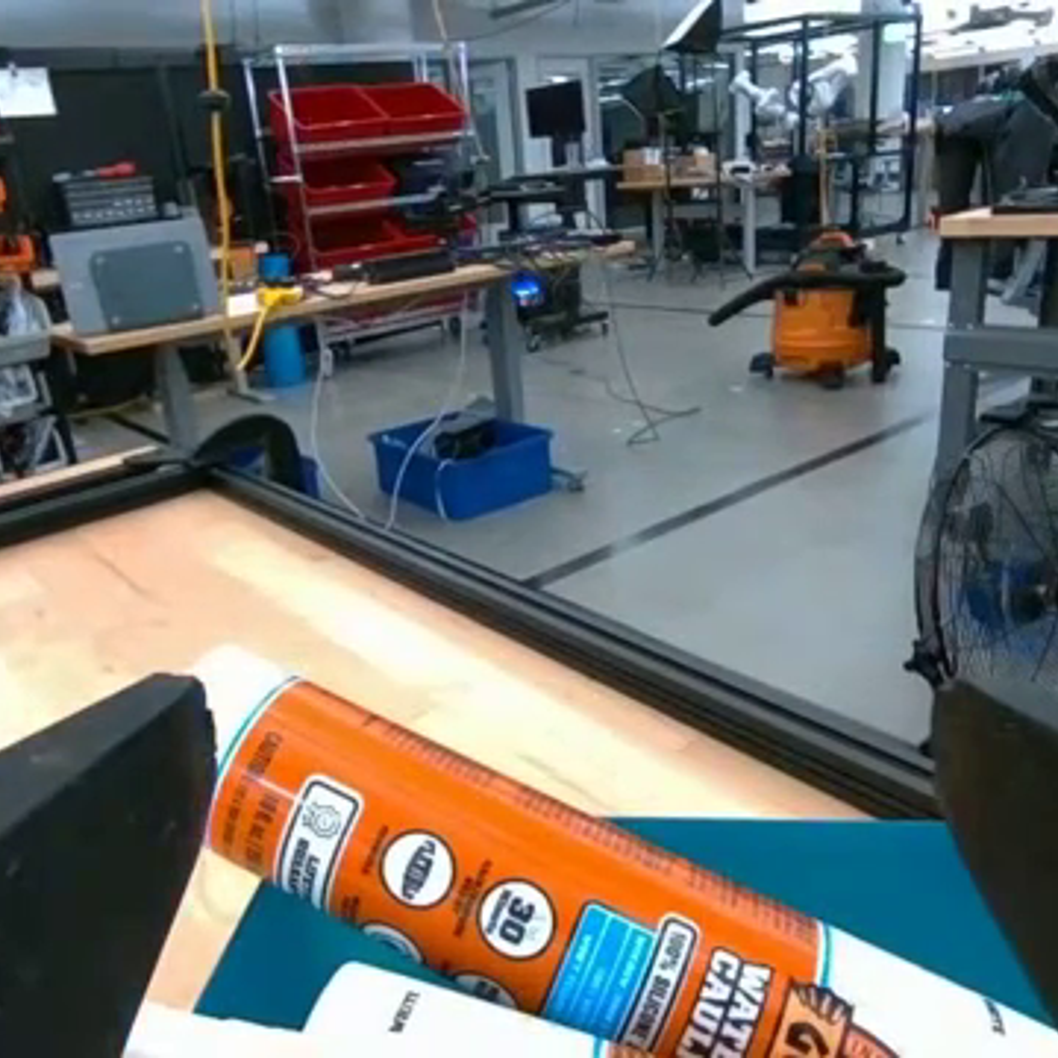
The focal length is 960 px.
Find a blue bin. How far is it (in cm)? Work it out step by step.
Pixel: (454, 486)
Edges: (377, 470), (551, 470)
Size in pixels = 551 - 377 = 174 px
Real size ~ 55.4 cm
Distance = focal length * real size / size in pixels = 960 * 55.4 / 174 = 305.7 cm
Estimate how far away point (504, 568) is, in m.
2.54
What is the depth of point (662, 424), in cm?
358.1
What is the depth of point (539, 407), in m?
3.92
